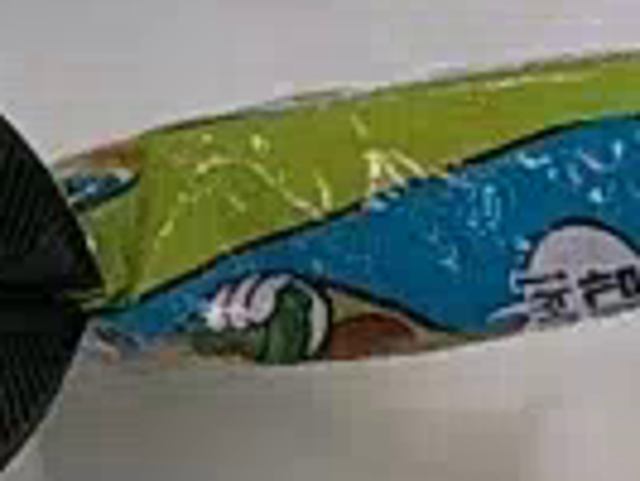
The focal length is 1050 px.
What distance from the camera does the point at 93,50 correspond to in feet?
1.509

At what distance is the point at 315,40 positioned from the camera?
0.490 meters

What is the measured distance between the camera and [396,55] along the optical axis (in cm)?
49.4

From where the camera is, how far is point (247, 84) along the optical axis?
0.459 m

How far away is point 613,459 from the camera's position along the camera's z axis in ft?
1.127
